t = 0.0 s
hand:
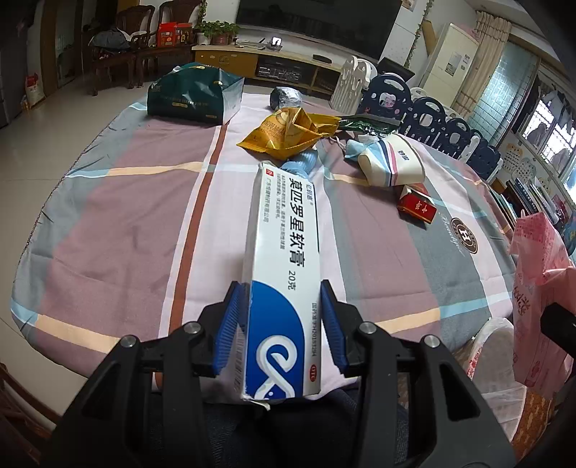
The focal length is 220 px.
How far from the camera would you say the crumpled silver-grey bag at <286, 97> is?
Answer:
Its depth is about 0.374 m.
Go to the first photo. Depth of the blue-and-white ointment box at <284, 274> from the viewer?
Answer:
Around 0.108 m.
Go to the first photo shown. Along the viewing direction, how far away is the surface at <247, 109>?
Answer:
Roughly 0.382 m.
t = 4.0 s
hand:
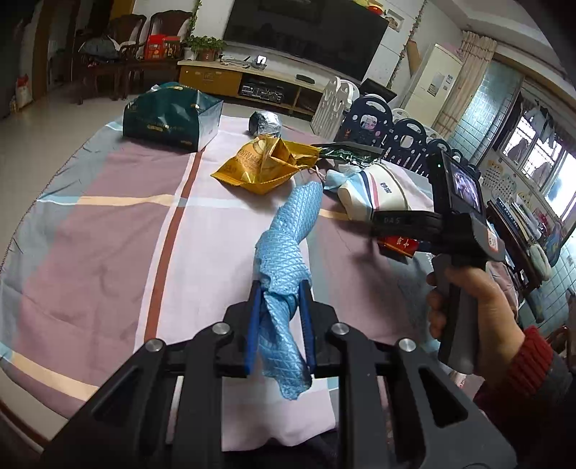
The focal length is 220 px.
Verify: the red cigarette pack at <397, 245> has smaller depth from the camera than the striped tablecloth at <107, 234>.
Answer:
no
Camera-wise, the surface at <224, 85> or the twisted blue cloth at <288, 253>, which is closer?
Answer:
That's the twisted blue cloth at <288, 253>.
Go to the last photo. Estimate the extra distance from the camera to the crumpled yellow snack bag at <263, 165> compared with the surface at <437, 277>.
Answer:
The gap is 0.067 m.
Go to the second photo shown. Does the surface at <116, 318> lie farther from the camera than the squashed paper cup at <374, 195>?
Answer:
no
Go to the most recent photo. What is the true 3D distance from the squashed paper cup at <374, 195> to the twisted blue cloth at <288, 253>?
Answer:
That's roughly 0.208 m.
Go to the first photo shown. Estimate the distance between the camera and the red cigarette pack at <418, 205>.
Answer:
The depth is 0.269 m.
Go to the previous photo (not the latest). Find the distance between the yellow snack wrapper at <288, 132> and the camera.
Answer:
That's 0.251 m.
